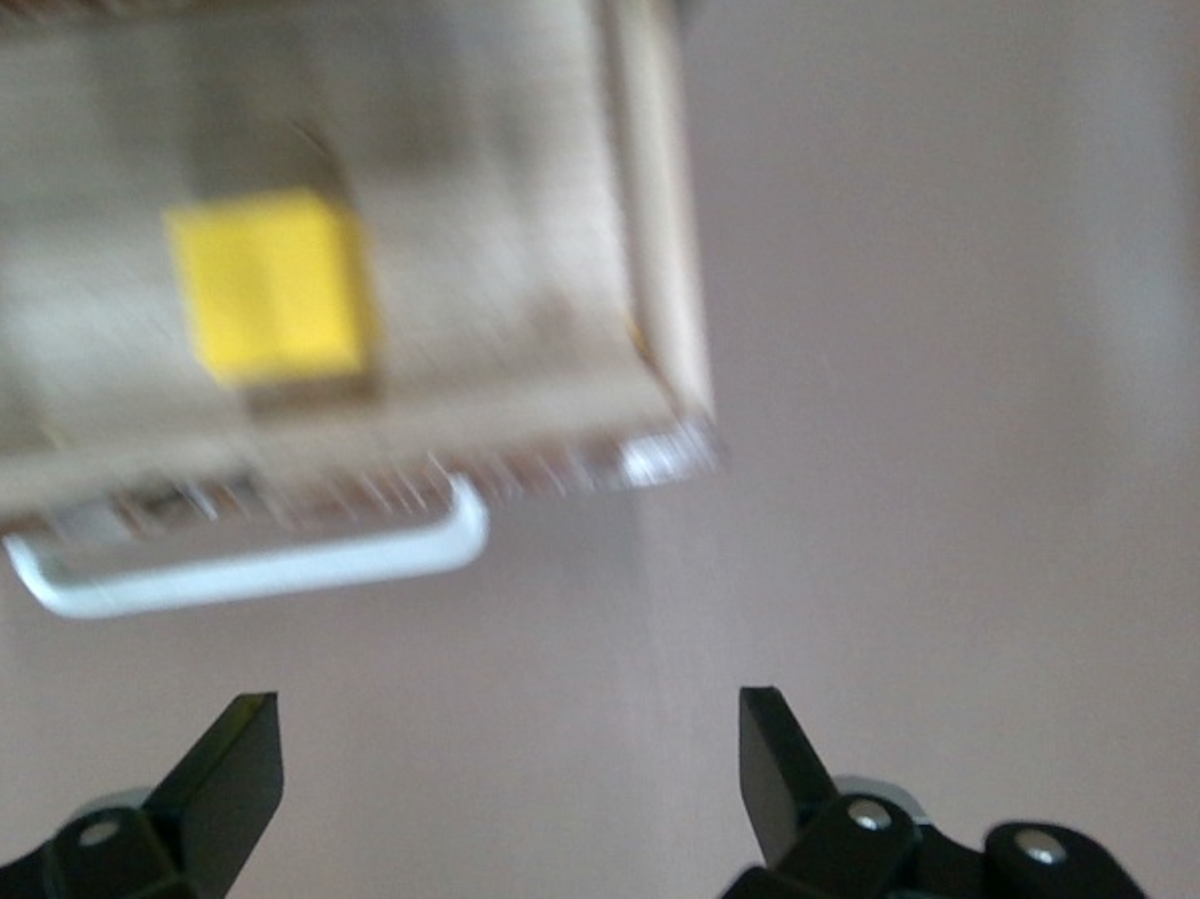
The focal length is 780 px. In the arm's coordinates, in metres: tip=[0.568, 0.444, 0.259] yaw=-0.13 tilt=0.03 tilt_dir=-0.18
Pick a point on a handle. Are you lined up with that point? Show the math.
Handle: at (71, 582)
Spot straight below the gripper: (524, 473)
Offset right in the image ≈ -0.156 m
Offset up in the image ≈ -0.007 m
Image right, in the arm's axes = (cos(yaw), sin(yaw)) = (cos(-0.13), sin(-0.13)) = (0.992, -0.130)
Image up, in the arm's axes = (-sin(yaw), cos(yaw)) = (0.130, 0.992)
Move = offset right · image right + offset up · image up = -0.156 · (0.992, -0.130) + (-0.007) · (0.130, 0.992) = (-0.156, 0.013) m
Target = tip + move = (0.568, 0.444) + (-0.156, 0.013) = (0.412, 0.457) m
Distance to move = √((-0.156)² + 0.013²) = 0.157 m
Lined up (within 0.02 m)? 0.157 ≥ 0.02, so no
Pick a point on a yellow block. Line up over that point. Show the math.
Yellow block: at (272, 274)
Spot straight below the gripper: (524, 473)
Offset right in the image ≈ -0.074 m
Offset up in the image ≈ 0.096 m
Image right, in the arm's axes = (cos(yaw), sin(yaw)) = (cos(-0.13), sin(-0.13)) = (0.992, -0.130)
Image up, in the arm's axes = (-sin(yaw), cos(yaw)) = (0.130, 0.992)
Move = offset right · image right + offset up · image up = -0.074 · (0.992, -0.130) + 0.096 · (0.130, 0.992) = (-0.061, 0.105) m
Target = tip + move = (0.568, 0.444) + (-0.061, 0.105) = (0.507, 0.549) m
Distance to move = √((-0.061)² + 0.105²) = 0.121 m
Lined up to begin with (within 0.02 m)? 0.121 ≥ 0.02, so no
